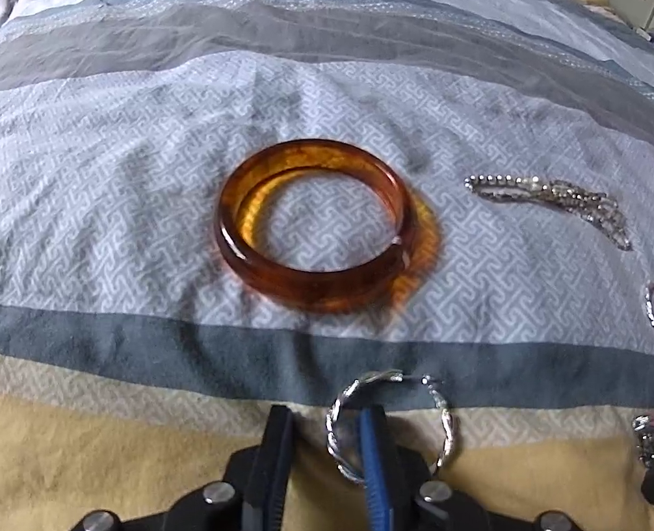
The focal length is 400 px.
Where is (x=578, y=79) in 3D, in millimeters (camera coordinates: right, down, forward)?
(240, -189, 302)

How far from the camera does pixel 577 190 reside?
0.590 ft

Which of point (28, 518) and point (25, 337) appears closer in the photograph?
point (28, 518)

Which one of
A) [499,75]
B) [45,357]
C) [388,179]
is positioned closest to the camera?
[45,357]

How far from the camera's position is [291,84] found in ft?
0.642

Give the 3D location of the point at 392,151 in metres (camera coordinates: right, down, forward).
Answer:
(0.029, -0.051, 0.172)

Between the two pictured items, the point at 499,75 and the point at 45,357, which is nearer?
the point at 45,357

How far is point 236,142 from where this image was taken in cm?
16.9

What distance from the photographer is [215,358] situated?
11.3 cm

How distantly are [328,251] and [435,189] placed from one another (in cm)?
5.7

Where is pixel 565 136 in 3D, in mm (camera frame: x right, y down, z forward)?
(149, -86, 211)

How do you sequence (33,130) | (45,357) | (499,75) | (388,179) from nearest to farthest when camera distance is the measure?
(45,357)
(388,179)
(33,130)
(499,75)

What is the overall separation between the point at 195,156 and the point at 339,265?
3.19 inches

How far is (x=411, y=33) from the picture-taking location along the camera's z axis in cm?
28.2

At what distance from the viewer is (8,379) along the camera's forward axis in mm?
99

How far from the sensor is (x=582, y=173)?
0.635 feet

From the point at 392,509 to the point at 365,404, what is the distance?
0.043m

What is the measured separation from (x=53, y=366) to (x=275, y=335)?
7.5 cm

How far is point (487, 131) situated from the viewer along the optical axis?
0.198m

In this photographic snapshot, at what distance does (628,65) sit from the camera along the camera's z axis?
42.7cm

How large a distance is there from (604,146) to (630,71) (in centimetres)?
38.5

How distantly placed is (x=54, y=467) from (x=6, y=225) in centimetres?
11.2

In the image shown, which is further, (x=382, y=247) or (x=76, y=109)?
(x=76, y=109)
